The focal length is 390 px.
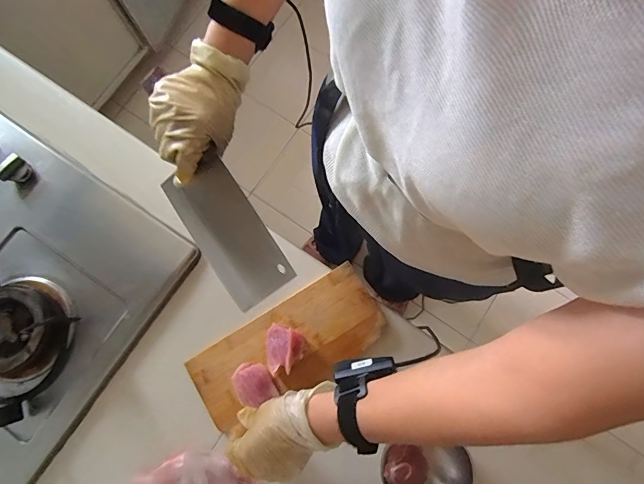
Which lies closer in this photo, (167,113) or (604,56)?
(604,56)

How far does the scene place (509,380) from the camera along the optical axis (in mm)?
282

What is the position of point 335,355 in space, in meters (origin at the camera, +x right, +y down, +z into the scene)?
(0.020, 0.161, 0.558)

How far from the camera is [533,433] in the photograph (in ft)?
0.888

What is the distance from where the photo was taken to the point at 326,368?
554 millimetres

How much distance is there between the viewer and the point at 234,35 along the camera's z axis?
0.432m

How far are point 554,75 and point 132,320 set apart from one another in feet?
1.870

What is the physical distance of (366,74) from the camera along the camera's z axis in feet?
0.885

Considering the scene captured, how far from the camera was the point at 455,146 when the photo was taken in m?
0.221

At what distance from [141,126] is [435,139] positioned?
4.889 ft

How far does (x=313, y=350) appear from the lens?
0.560 m

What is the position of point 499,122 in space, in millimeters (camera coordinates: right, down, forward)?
(90, -60, 198)

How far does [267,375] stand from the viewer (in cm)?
54.5

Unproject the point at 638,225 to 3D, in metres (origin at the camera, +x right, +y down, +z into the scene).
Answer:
(0.142, -0.007, 0.176)

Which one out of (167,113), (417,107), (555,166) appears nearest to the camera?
(555,166)

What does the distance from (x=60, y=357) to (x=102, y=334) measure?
0.060 metres

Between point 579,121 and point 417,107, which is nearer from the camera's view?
point 579,121

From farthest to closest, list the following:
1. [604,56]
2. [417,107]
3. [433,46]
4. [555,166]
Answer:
[417,107] → [433,46] → [555,166] → [604,56]

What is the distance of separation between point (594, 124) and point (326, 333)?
449mm

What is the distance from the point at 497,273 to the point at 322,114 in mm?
256

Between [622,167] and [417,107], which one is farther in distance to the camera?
[417,107]

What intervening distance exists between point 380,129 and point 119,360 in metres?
0.497

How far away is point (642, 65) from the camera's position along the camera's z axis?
0.497 ft
